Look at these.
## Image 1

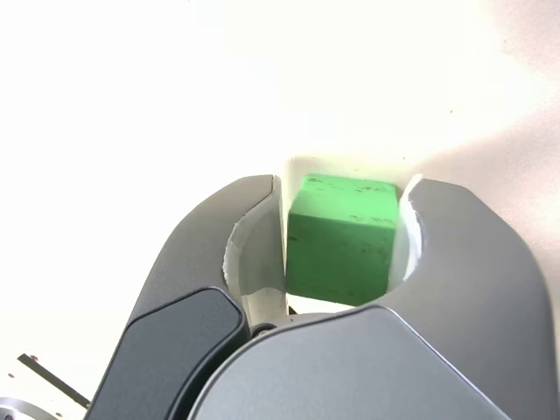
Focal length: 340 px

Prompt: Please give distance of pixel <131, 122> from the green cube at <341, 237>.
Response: Looks like 4.7 inches.

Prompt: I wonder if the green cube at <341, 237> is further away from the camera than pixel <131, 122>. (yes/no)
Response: no

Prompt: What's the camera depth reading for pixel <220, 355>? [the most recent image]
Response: That's 2.5 inches.

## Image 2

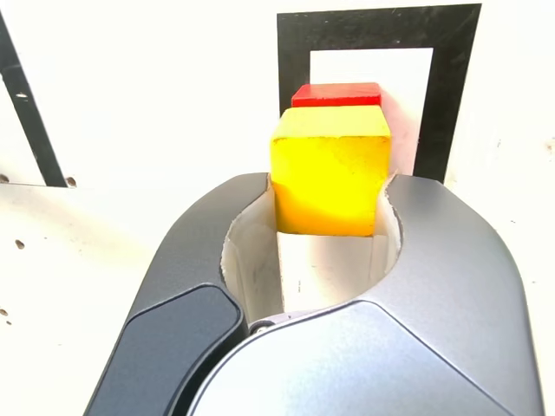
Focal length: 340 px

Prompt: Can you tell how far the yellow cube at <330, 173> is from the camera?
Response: The depth is 4.3 inches.

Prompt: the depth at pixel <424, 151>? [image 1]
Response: It's 5.5 inches away.

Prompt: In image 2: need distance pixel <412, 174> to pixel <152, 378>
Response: About 7.2 inches apart.

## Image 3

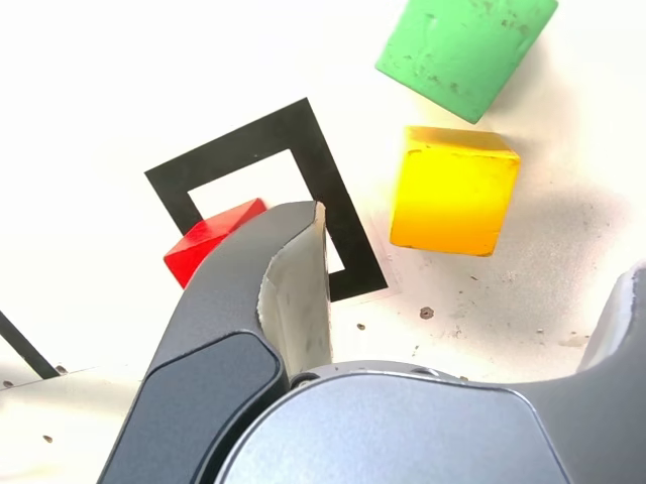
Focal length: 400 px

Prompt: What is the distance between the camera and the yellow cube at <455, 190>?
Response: That's 5.6 inches.

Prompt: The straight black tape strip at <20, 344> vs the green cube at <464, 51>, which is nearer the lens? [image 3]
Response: The green cube is nearer the lens.

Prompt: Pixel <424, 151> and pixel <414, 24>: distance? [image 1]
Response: Best guess: 1.9 inches.

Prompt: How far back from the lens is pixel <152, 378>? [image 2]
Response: It's 2.3 inches away.

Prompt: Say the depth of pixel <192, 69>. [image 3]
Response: About 7.0 inches.

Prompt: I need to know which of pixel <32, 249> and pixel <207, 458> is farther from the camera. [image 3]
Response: The farther one is pixel <32, 249>.

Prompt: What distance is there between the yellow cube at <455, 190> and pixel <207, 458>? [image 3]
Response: It comes to 4.7 inches.

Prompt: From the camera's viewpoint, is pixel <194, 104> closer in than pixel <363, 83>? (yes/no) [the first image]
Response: no

